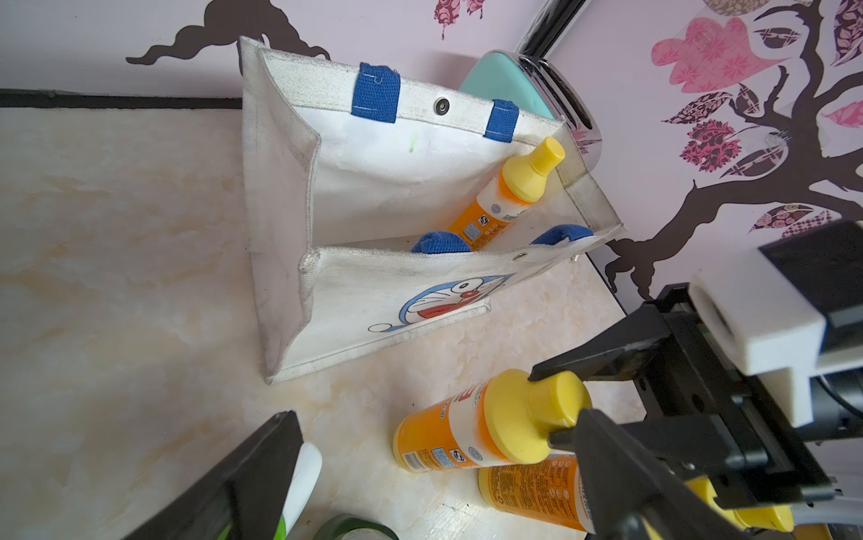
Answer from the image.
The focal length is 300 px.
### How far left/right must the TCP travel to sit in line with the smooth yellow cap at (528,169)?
Right 10.0 centimetres

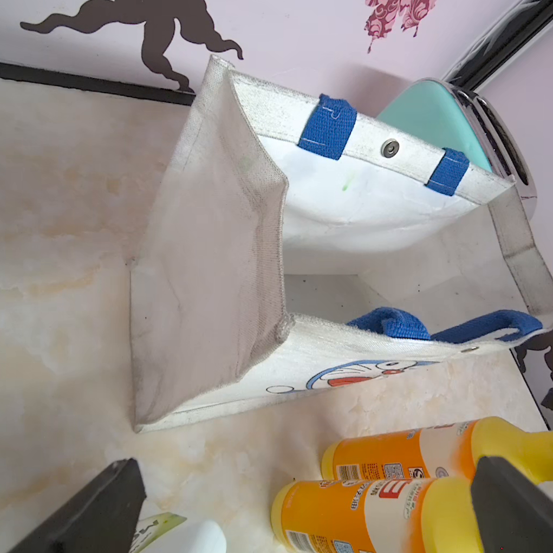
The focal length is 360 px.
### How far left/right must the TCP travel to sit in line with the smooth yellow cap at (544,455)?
Right 15.8 centimetres

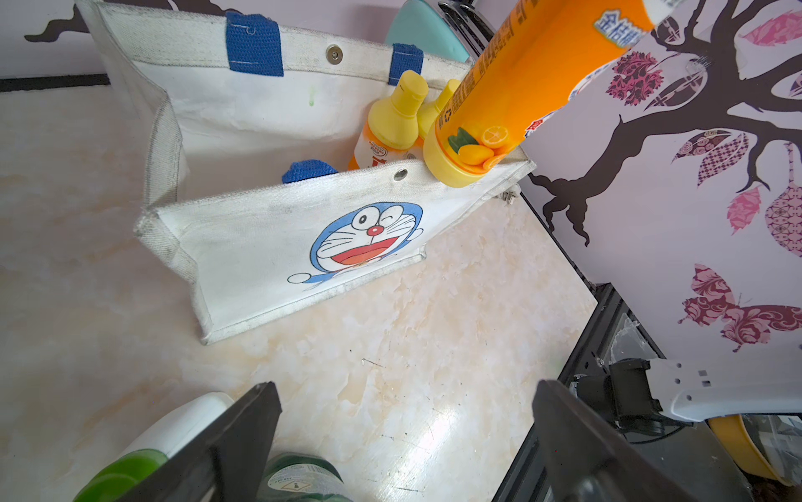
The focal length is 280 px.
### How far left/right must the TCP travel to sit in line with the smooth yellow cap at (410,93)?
Right 0.6 centimetres

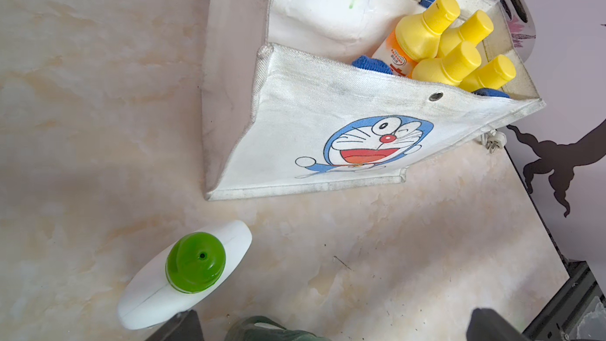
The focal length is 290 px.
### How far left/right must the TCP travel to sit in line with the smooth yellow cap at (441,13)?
Right 10.8 centimetres

